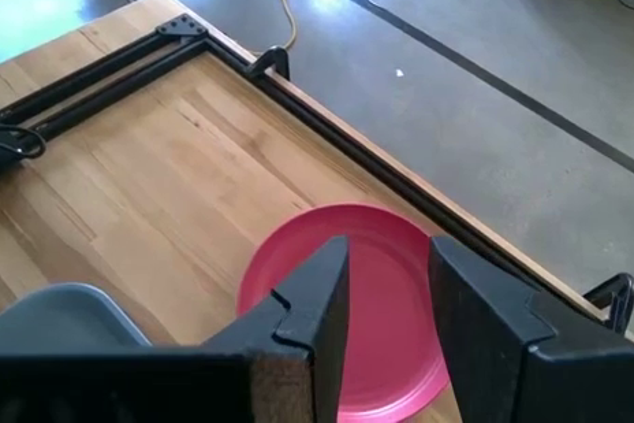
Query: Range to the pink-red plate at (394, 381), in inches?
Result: 18.5 inches.
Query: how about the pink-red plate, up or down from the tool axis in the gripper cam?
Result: Down.
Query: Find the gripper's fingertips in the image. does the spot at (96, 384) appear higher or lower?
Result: Lower.
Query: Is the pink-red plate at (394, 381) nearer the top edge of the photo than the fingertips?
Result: No.
